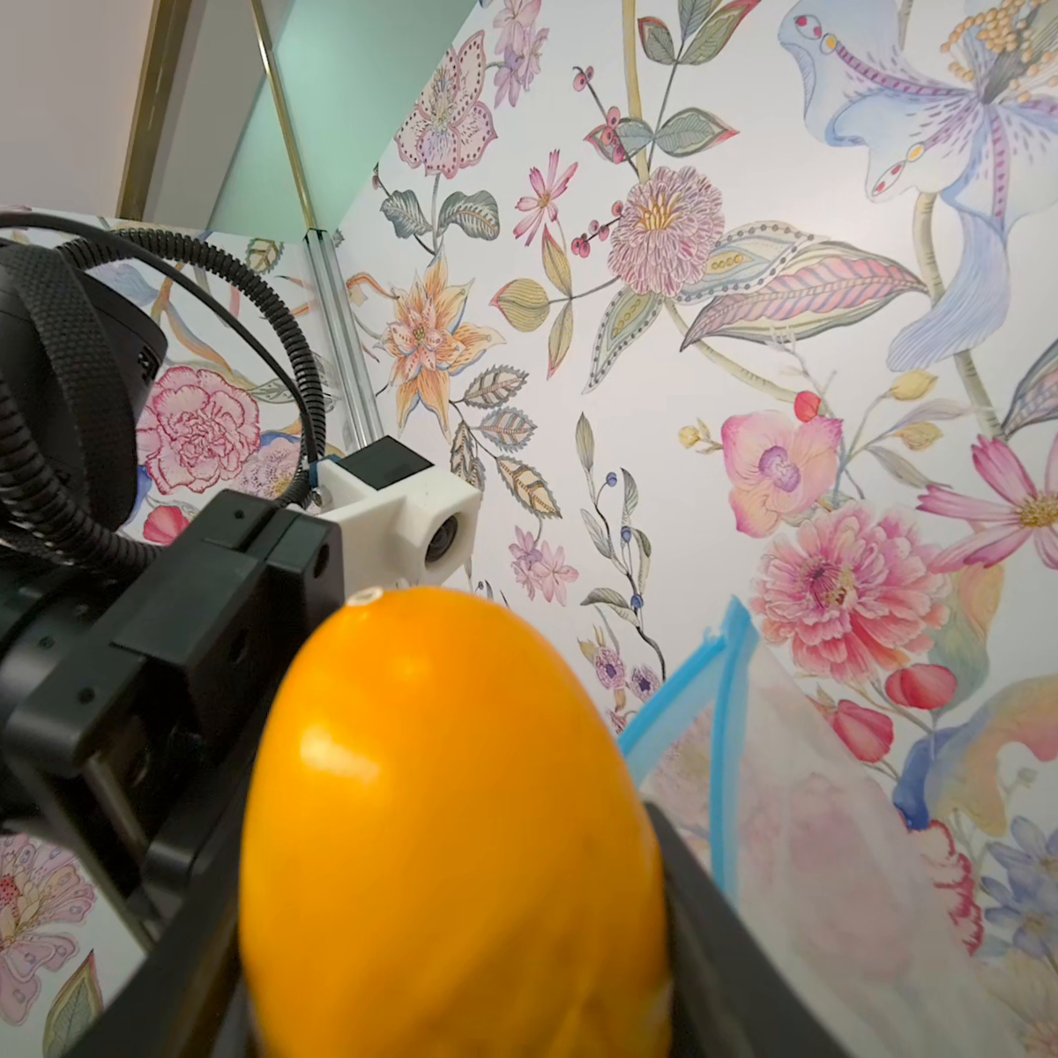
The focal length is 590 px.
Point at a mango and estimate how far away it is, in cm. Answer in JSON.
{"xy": [456, 825], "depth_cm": 6.5}
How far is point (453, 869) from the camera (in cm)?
6.3
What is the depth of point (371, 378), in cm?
80.1
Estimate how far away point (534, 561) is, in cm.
60.3
